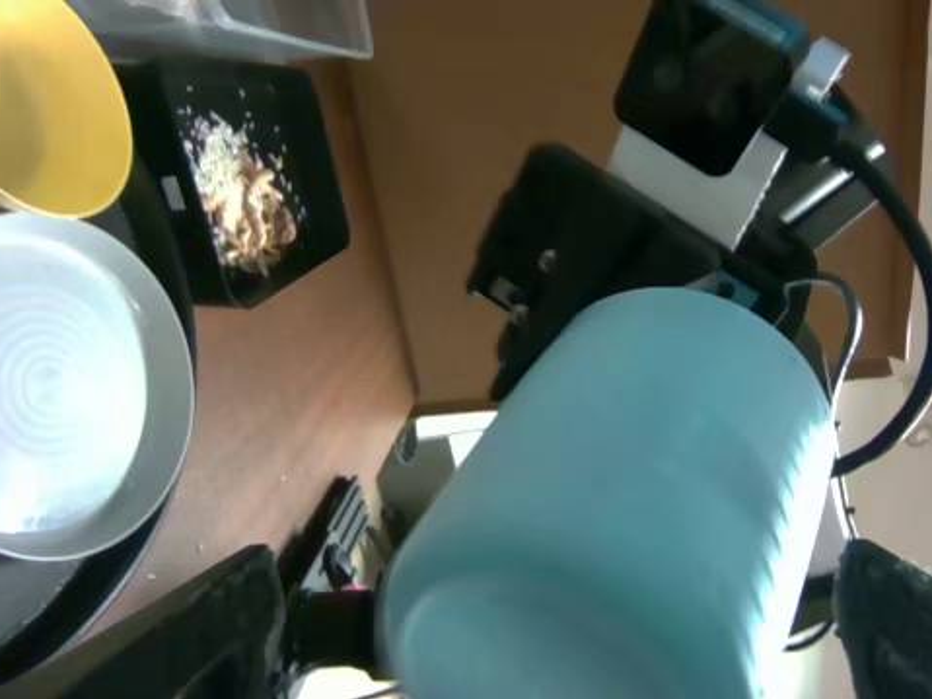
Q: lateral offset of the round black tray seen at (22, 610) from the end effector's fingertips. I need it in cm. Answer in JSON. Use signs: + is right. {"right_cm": -27.5}
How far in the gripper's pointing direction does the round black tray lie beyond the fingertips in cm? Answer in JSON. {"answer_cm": 15.8}
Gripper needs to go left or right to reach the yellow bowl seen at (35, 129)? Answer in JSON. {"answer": "left"}
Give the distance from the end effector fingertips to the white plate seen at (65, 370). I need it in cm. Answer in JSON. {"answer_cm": 38.7}
